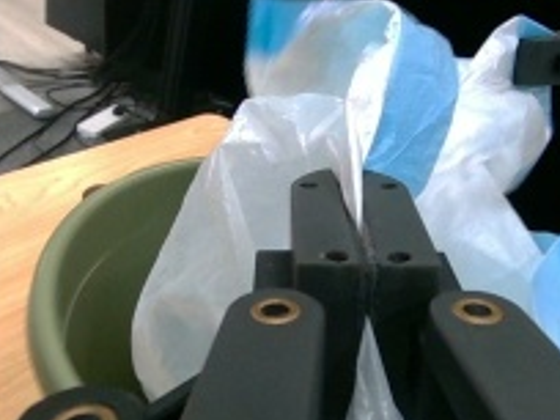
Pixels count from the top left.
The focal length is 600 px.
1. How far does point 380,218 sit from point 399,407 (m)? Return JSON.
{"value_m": 0.031}
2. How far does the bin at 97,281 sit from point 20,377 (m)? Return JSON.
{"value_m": 0.186}
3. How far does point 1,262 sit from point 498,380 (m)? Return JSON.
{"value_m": 0.501}
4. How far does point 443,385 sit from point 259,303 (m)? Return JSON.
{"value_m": 0.025}
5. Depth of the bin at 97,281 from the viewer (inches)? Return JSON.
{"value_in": 10.7}
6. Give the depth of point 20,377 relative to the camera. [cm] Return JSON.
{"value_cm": 40.9}
